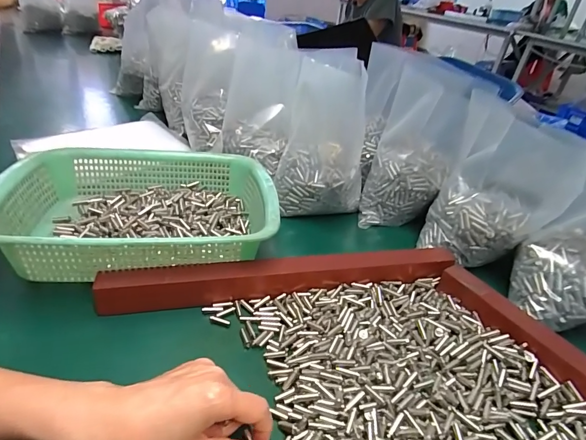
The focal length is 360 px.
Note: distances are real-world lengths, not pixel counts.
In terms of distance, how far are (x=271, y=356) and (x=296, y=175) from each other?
0.263 meters

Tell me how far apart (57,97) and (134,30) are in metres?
0.955

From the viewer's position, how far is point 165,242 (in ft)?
1.134

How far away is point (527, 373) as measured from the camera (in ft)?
1.134

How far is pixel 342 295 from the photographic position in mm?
408

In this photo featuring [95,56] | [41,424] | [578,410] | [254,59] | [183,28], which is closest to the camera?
[41,424]

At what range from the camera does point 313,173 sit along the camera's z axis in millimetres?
513

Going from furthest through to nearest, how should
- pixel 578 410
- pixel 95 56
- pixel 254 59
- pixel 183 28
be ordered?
pixel 95 56
pixel 183 28
pixel 254 59
pixel 578 410

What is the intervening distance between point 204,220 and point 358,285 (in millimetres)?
208

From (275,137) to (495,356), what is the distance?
0.439 meters

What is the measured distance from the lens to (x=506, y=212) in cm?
44.6

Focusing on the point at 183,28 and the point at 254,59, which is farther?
the point at 183,28

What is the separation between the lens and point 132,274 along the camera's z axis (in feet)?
1.203

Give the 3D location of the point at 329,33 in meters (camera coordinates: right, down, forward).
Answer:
(0.075, -0.387, 0.756)

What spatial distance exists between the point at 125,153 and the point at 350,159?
12.45 inches

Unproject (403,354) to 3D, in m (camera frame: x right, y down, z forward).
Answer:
(0.103, 0.126, 0.342)

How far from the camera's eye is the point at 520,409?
32.1cm

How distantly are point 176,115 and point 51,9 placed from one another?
3.365 ft

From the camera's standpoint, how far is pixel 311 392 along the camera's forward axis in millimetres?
303

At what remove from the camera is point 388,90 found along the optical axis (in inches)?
22.27

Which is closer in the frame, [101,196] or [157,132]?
[101,196]

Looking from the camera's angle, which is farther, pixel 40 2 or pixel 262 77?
pixel 40 2

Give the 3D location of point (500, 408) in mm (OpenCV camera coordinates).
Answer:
(184, 167, 322)
